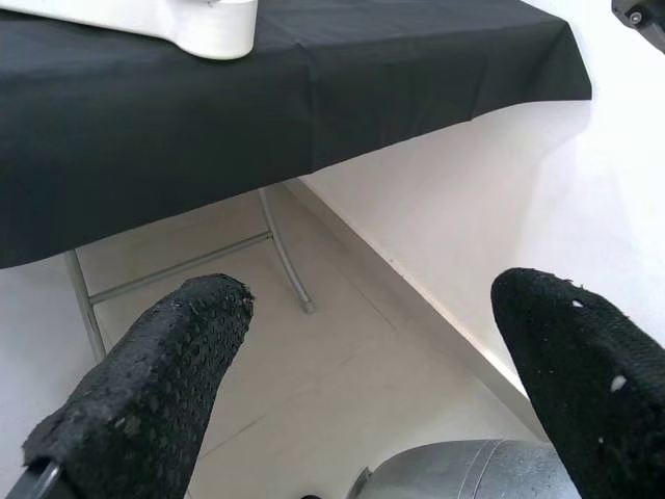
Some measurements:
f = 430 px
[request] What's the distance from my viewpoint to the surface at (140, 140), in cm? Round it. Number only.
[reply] 27
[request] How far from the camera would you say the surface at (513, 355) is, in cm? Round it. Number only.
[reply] 9
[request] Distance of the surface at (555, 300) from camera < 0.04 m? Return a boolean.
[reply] False
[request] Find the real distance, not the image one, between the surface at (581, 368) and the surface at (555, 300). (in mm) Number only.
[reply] 14
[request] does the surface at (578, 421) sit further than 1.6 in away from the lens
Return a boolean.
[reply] True
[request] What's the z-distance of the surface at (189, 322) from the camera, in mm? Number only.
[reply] 74
